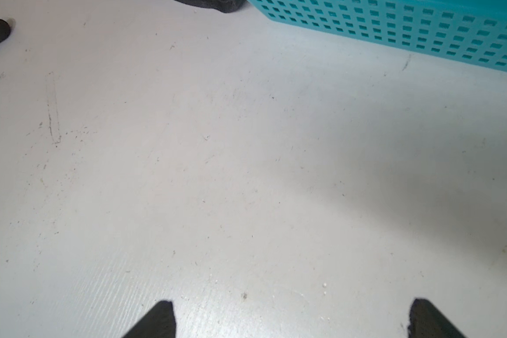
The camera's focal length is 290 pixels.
[request] To get the tool pointing straight at the turquoise perforated basket at [452, 30], which way do I go and by how much?
[reply] Getting the TCP in line with the turquoise perforated basket at [452, 30] takes 4.0 in right and 2.7 in up.
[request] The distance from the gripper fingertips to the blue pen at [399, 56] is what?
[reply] I can't answer that: there isn't a blue pen in the photo.
